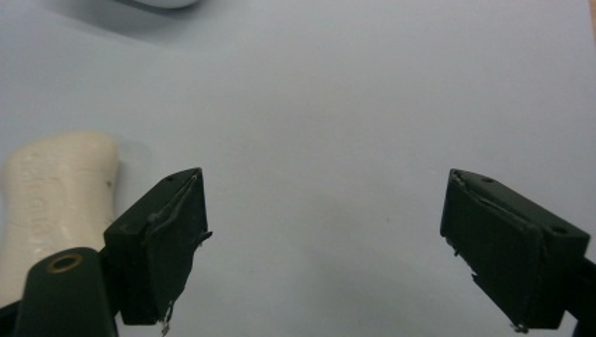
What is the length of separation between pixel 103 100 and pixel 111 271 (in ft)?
0.580

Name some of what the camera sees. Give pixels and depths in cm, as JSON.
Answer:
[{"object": "soap", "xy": [56, 204], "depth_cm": 12.6}]

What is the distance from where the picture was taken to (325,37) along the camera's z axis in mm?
244

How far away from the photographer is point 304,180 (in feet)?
0.580

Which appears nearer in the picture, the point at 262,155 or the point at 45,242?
the point at 45,242

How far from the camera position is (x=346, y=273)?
0.497 ft

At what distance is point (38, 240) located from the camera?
118 mm

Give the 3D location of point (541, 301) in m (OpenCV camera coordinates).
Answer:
(0.052, 0.029, 0.065)

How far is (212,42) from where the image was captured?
0.773ft

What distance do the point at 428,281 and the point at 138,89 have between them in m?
0.213

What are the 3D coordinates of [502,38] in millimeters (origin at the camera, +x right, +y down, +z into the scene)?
(167, -106, 247)

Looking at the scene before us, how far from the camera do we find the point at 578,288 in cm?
6.2

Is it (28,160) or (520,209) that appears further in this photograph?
(28,160)

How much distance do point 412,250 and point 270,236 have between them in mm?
74

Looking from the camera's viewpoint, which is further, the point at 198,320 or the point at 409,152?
the point at 409,152

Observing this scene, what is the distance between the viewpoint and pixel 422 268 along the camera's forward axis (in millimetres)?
154

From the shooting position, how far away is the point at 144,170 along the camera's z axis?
0.577 ft

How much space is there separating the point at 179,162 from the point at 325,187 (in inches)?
3.42
